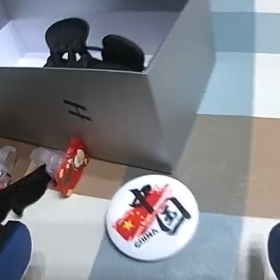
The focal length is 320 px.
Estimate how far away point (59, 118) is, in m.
0.162
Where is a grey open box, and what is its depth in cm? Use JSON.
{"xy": [90, 107], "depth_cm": 14.4}
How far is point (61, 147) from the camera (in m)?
0.186
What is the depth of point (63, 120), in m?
0.161
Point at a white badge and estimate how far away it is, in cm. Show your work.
Location: (152, 216)
Edge pixels: (105, 217), (199, 217)
Size in pixels = 199 − 105 = 94 px
Real size ≈ 4.4 cm
Depth = focal length × real size ÷ size in pixels = 320 × 4.4 ÷ 94 = 15.0 cm
